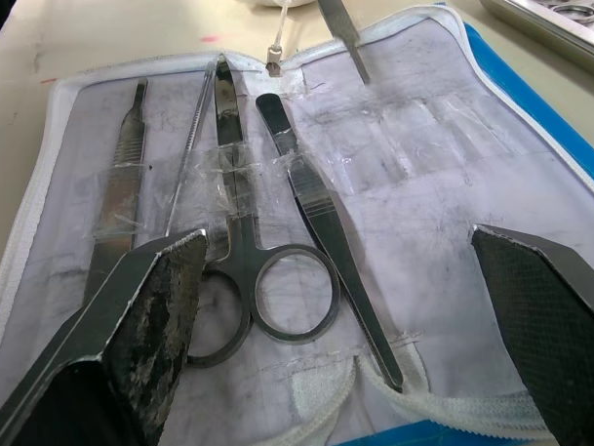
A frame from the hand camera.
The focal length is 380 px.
[INFO] point <566, 163> observed depth: 11 centimetres
[INFO] farther from camera (point <427, 111> vs point <151, 427>): Point <427, 111>
[INFO] point <158, 364> depth from viewpoint: 7 centimetres
[INFO] range to point <321, 276>: 10 centimetres
